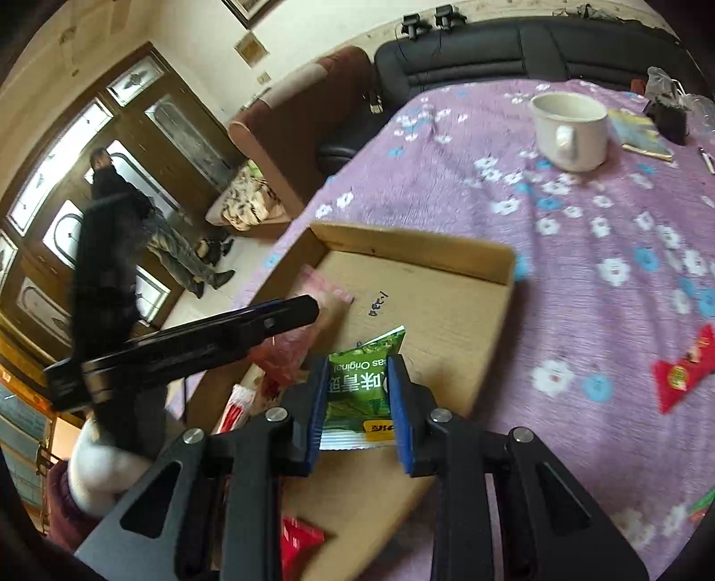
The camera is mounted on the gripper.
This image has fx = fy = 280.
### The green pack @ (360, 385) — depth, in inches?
Its depth is about 4.3in.

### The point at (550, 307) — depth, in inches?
Its depth is about 5.7in.

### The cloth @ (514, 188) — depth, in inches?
Its depth is about 8.2in.

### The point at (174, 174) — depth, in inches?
Its depth is about 87.0in.

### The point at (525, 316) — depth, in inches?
Its depth is about 6.0in.

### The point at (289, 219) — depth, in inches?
Its depth is about 57.9in.

